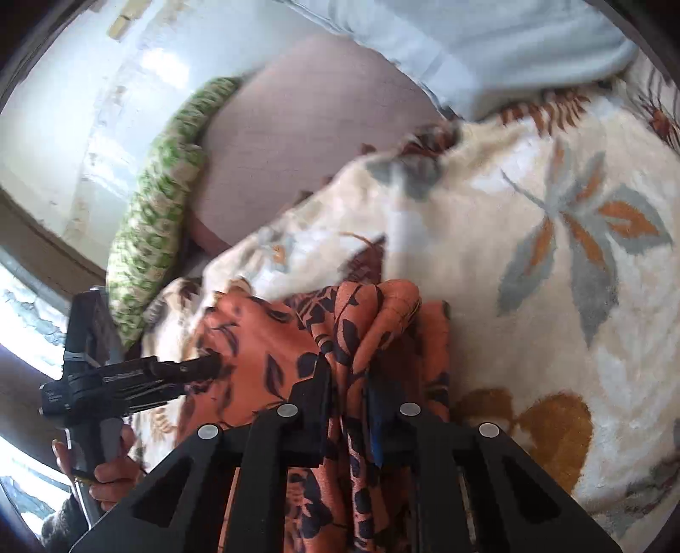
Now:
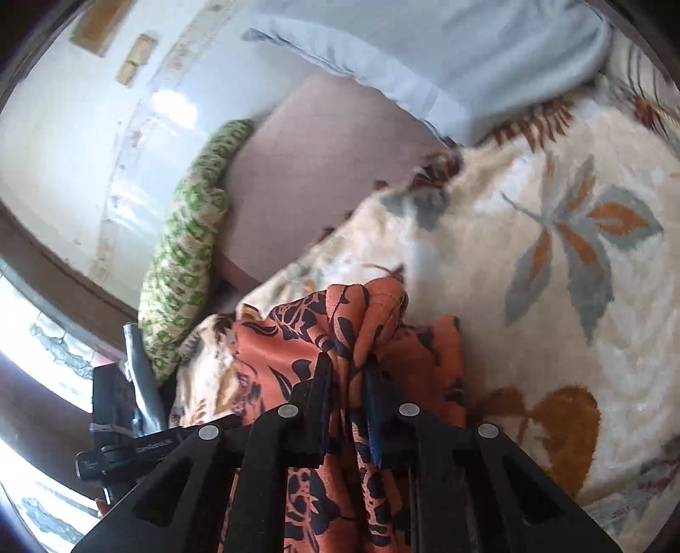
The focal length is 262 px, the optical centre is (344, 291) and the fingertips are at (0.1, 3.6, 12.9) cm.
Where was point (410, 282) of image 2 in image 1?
[392, 257]
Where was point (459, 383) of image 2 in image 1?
[444, 380]
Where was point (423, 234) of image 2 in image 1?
[411, 205]
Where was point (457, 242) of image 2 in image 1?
[448, 218]
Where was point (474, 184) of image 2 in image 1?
[473, 159]
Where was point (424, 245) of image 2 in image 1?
[411, 217]
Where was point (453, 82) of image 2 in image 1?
[464, 49]
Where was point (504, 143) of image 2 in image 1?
[510, 123]
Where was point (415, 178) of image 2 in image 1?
[407, 145]
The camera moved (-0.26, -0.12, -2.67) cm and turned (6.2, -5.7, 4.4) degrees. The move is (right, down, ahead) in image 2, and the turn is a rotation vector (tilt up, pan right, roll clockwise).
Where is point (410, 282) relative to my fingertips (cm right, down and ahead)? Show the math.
Match in image 1: (392, 257)
Lens distortion: small
Without the rotation = (392, 257) rotated by (-6.2, 5.7, -4.4) degrees = (417, 280)
Parallax in x = 417 − 410 = 7 px, too small to triangulate
Estimated depth ≈ 21.5 cm
Right of the camera = (x − centre x) × depth ÷ focal length = (410 − 344) × 21.5 ÷ 262 = 5.4 cm
Down from the camera = (y − centre y) × depth ÷ focal length = (282 − 291) × 21.5 ÷ 262 = -0.7 cm
Offset = (right, down, depth) − fingertips = (5.4, -0.7, 21.5) − (0.1, 3.6, 12.9) = (5.3, -4.3, 8.6) cm
Would the fingertips close on that exact spot? no
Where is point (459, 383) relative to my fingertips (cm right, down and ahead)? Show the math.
Match in image 1: (444, 380)
Lens distortion: too large to triangulate
Estimated depth ≈ 13.2 cm
Right of the camera ≈ 6.5 cm
Down from the camera ≈ 5.3 cm
Offset = (right, down, depth) − fingertips = (6.5, 5.3, 13.2) − (0.1, 3.6, 12.9) = (6.4, 1.7, 0.3) cm
Would the fingertips close on that exact spot? no
